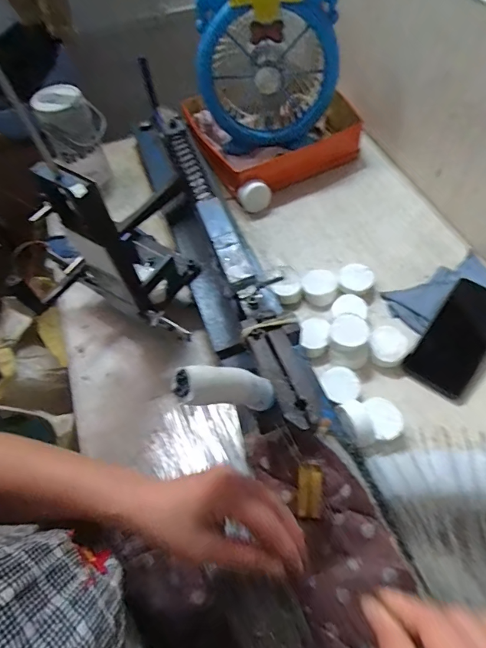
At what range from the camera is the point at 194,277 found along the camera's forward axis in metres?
0.56

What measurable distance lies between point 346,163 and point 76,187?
525 millimetres

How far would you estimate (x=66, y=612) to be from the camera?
0.804 feet

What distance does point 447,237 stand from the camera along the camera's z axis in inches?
25.08

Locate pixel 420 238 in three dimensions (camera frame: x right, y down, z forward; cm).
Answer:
(27.3, -13.2, 63.0)

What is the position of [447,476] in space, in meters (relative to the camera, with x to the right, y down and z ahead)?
(0.198, 0.148, 0.396)

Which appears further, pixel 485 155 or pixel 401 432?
pixel 485 155

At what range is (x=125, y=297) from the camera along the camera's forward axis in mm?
491

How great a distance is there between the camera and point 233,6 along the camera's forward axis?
60.6cm

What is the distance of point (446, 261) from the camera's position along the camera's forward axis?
2.024 feet

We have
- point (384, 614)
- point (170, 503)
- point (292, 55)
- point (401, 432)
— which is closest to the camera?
point (384, 614)

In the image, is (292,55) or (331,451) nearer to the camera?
(331,451)

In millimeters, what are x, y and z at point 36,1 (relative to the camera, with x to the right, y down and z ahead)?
(-341, -532, 675)

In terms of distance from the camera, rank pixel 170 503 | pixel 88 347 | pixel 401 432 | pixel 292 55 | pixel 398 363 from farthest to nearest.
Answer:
pixel 292 55, pixel 88 347, pixel 398 363, pixel 401 432, pixel 170 503

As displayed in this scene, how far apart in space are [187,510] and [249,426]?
0.514 ft

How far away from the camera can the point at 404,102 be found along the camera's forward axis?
66.6 cm

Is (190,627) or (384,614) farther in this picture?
(190,627)

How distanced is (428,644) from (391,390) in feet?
1.06

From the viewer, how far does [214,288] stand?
1.786ft

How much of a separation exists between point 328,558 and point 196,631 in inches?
5.91

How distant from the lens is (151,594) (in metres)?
0.41

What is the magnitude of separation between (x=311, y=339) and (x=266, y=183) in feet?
1.03

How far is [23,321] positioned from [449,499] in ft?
2.41
